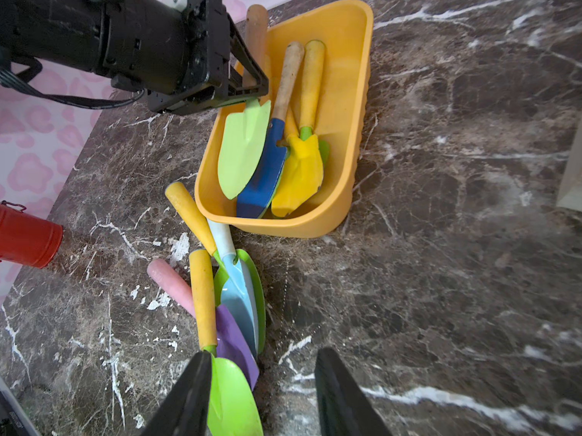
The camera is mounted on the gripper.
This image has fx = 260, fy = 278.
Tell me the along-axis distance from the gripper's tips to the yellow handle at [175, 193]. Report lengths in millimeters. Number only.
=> 230
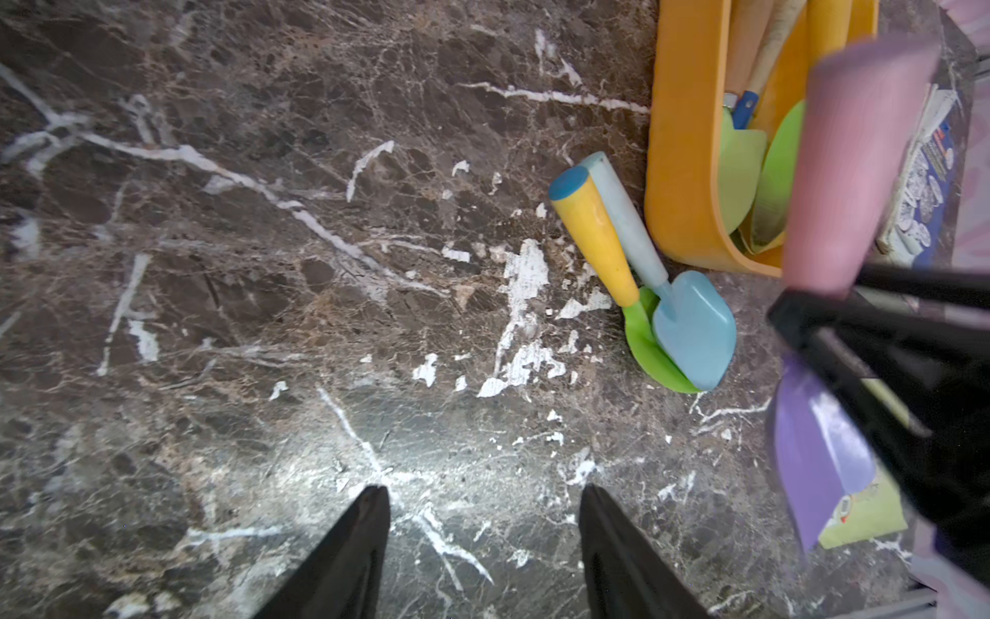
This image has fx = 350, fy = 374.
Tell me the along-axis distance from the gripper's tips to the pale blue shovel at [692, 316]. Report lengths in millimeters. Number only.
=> 182
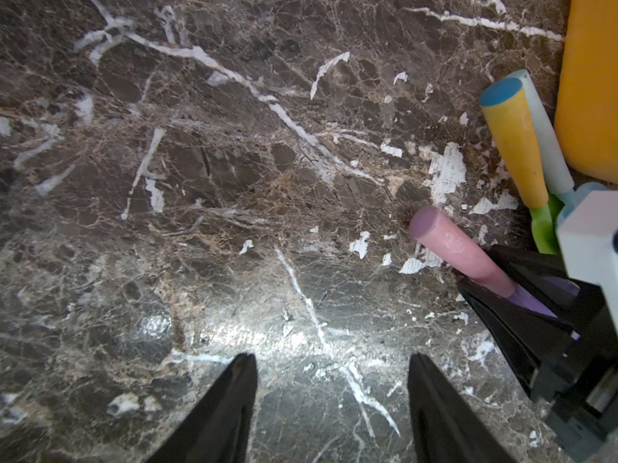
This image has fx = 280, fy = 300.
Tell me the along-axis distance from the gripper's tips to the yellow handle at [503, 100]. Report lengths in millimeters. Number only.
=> 125
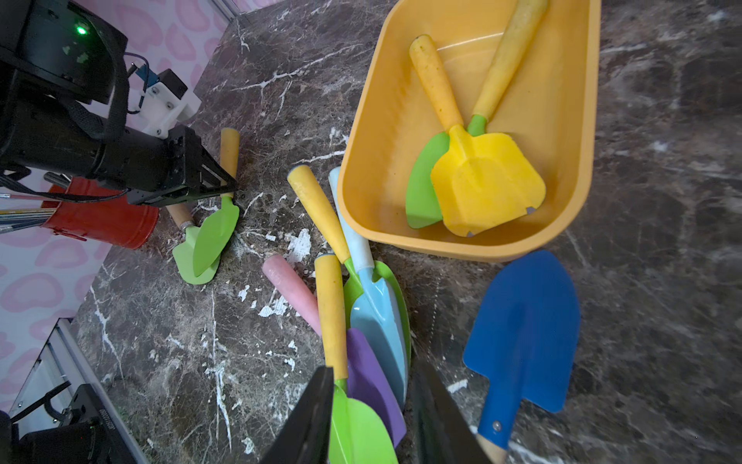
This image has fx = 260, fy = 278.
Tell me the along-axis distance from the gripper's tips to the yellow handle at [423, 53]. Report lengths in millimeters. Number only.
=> 231
